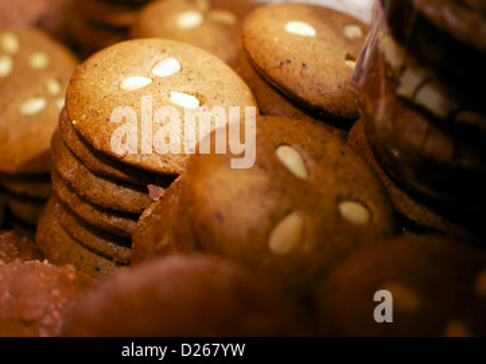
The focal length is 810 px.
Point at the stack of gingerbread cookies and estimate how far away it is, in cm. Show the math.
Location: (125, 144)
Edges: (55, 260), (185, 45)
Size in pixels = √((185 − 55)² + (260 − 45)²) = 251 px
Physical size ≈ 11.2 cm
Distance = focal length × physical size ÷ size in pixels = 810 × 11.2 ÷ 251 = 36.1 cm
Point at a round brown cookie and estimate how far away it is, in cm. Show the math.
Location: (193, 298)
Edges: (72, 309), (298, 304)
Size in pixels = √((298 − 72)² + (309 − 304)²) = 226 px
Physical size ≈ 7.6 cm
Distance = focal length × physical size ÷ size in pixels = 810 × 7.6 ÷ 226 = 27.2 cm
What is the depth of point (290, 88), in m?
0.370
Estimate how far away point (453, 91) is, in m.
0.287
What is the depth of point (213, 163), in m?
0.309
